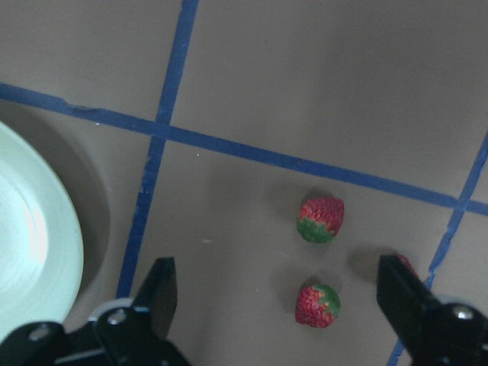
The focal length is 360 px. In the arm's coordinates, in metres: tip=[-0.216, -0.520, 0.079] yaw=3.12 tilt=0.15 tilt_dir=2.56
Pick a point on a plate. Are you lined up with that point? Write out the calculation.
Plate: pixel (41, 244)
Spot straight below the gripper: (251, 195)
Error right in the picture ≈ -0.144 m
Error up in the picture ≈ -0.022 m
Picture right, in the arm's axes = (cos(yaw), sin(yaw)) = (cos(3.12), sin(3.12)) = (-1.000, 0.022)
Picture up, in the arm's axes = (-sin(yaw), cos(yaw)) = (-0.022, -1.000)
Move = error right * picture right + error up * picture up = -0.144 * (-1.000, 0.022) + (-0.022) * (-0.022, -1.000) = (0.144, 0.019) m
Goal = tip + move = (-0.216, -0.520) + (0.144, 0.019) = (-0.072, -0.501) m
Length of the move = sqrt(0.144^2 + 0.019^2) = 0.145 m
Lined up (within 0.02 m)? 0.145 >= 0.02, so no
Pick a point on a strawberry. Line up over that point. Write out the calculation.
Strawberry: pixel (319, 221)
Spot straight below the gripper: (251, 195)
Error right in the picture ≈ 0.043 m
Error up in the picture ≈ -0.012 m
Picture right, in the arm's axes = (cos(yaw), sin(yaw)) = (cos(3.12), sin(3.12)) = (-1.000, 0.022)
Picture up, in the arm's axes = (-sin(yaw), cos(yaw)) = (-0.022, -1.000)
Move = error right * picture right + error up * picture up = 0.043 * (-1.000, 0.022) + (-0.012) * (-0.022, -1.000) = (-0.043, 0.013) m
Goal = tip + move = (-0.216, -0.520) + (-0.043, 0.013) = (-0.259, -0.507) m
Length of the move = sqrt((-0.043)^2 + 0.013^2) = 0.045 m
Already lined up (within 0.02 m)? 0.045 >= 0.02, so no
